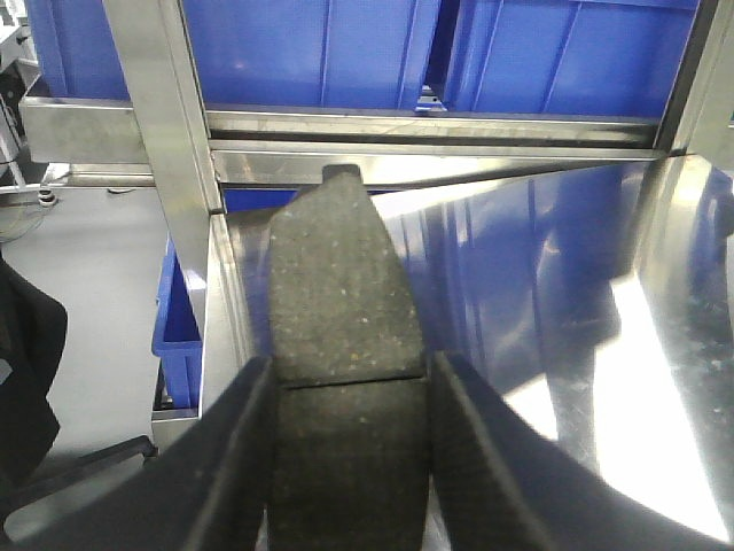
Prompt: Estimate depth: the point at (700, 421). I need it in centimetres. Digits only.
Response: 40.9

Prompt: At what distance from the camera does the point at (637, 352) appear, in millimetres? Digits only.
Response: 463

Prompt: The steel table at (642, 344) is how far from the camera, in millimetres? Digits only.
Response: 469

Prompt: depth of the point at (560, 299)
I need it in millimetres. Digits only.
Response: 516

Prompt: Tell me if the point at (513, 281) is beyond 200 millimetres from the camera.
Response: yes

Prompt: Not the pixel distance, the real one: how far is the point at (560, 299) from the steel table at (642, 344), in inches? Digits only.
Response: 3.0

